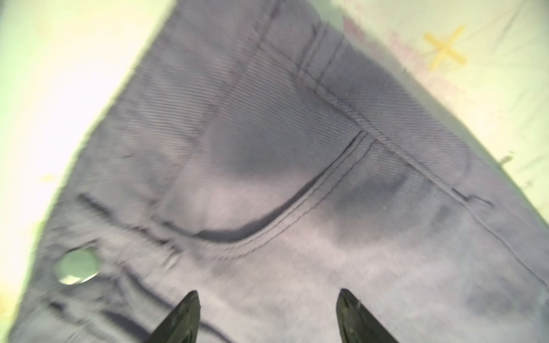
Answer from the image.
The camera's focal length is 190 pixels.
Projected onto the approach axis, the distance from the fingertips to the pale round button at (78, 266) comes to 0.033 m.
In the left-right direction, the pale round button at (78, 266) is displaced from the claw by 0.128 m to the left.
